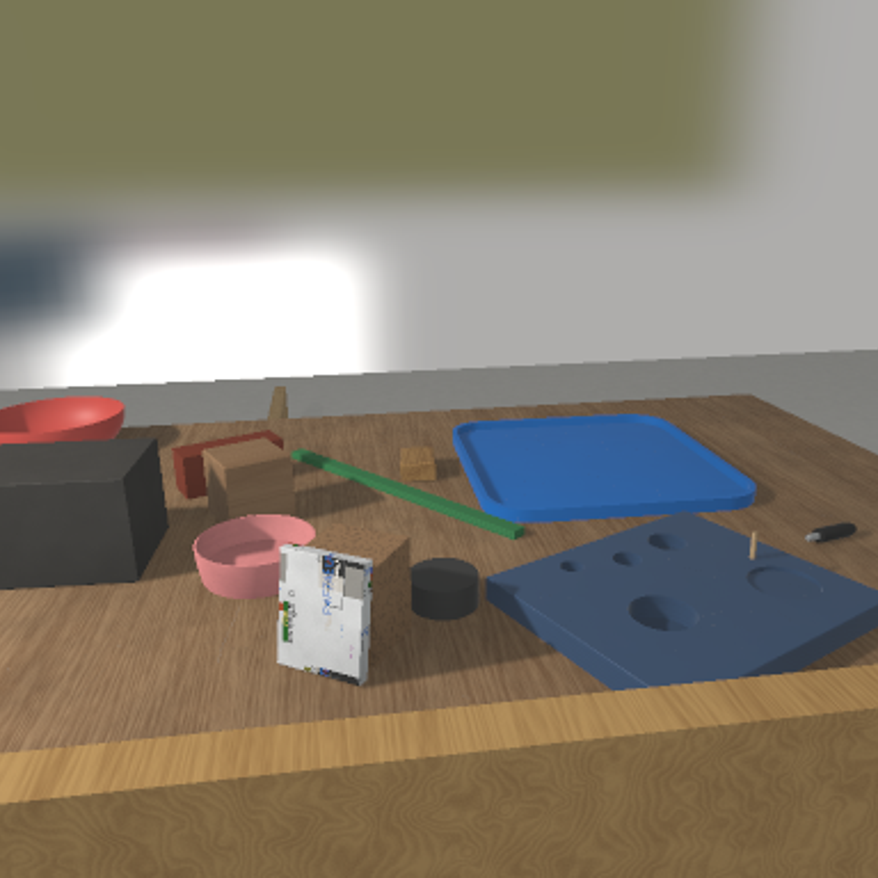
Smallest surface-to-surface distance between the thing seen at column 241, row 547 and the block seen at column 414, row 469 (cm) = 16.2
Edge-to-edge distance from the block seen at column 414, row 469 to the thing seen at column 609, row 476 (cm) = 2.8
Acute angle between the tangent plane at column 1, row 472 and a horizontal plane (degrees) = 0
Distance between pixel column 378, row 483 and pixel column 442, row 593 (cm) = 23.8
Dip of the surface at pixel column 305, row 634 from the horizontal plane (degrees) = 80
